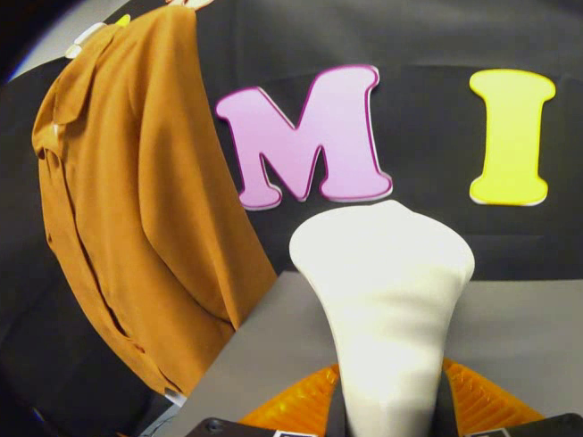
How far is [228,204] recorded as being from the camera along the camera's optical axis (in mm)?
276

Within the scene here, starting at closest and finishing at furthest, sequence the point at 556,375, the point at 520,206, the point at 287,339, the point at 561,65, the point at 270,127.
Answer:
the point at 556,375 < the point at 287,339 < the point at 561,65 < the point at 520,206 < the point at 270,127

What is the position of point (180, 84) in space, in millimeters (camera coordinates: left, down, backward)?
(104, -125, -207)

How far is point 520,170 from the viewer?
1.440ft

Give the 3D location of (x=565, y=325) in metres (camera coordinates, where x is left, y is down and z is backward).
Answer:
(-0.216, 0.102, -0.144)

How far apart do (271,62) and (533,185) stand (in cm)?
63.1

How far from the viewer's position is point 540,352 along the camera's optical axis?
13.8 cm

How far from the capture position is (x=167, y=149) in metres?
0.22

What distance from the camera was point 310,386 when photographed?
109 mm

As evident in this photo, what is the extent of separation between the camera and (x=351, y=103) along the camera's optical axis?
0.53 meters

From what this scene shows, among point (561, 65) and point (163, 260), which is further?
point (561, 65)

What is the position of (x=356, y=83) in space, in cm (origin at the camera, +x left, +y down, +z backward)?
(-10.2, -30.2, -50.2)

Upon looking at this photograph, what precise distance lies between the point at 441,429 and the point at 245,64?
72.1 cm

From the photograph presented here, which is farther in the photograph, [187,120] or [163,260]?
[163,260]

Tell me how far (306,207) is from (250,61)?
42.8 cm

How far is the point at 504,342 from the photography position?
16.3 centimetres

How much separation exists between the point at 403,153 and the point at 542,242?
1.333ft

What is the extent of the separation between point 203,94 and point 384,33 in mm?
402

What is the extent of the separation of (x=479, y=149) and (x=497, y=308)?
40.5cm

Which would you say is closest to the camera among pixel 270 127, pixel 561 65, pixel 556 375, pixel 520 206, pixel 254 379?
pixel 556 375

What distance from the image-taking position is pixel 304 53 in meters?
0.51

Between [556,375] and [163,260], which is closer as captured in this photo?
[556,375]

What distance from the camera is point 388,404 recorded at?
0.270 ft
